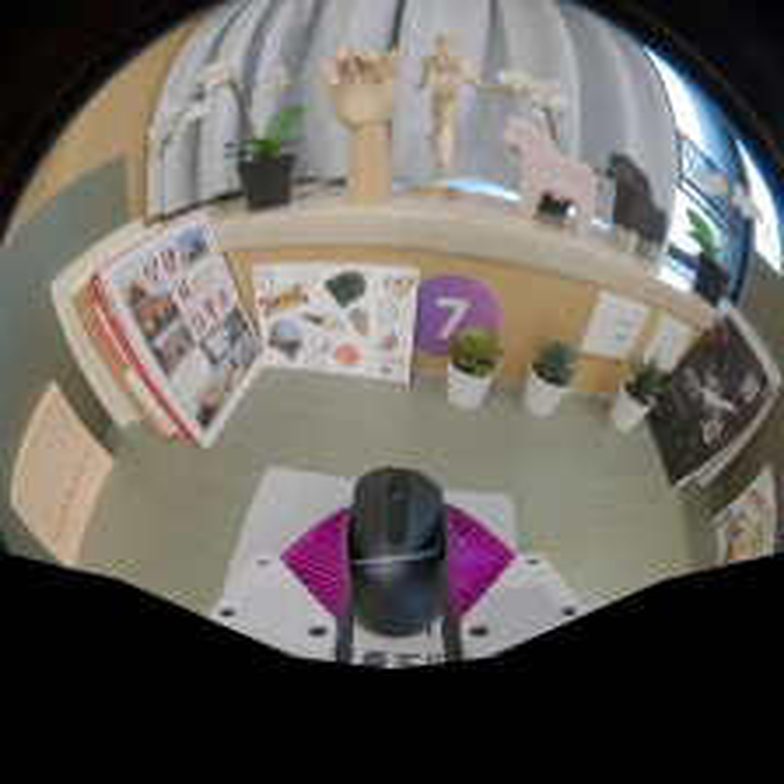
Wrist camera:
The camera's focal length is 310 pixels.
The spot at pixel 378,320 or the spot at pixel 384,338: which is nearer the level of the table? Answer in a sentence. It's the spot at pixel 384,338.
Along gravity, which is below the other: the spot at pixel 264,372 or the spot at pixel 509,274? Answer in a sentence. It's the spot at pixel 264,372.
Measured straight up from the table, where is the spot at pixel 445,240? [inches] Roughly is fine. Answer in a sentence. It's 7 inches up.
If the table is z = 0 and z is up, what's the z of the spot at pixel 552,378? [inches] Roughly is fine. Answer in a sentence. It's 2 inches up.
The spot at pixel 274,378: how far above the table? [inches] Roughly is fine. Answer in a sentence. Its height is 0 inches.
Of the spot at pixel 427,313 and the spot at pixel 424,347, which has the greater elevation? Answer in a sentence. It's the spot at pixel 427,313.
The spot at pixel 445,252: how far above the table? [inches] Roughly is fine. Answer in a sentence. It's 7 inches up.
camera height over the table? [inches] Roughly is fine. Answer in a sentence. It's 11 inches up.
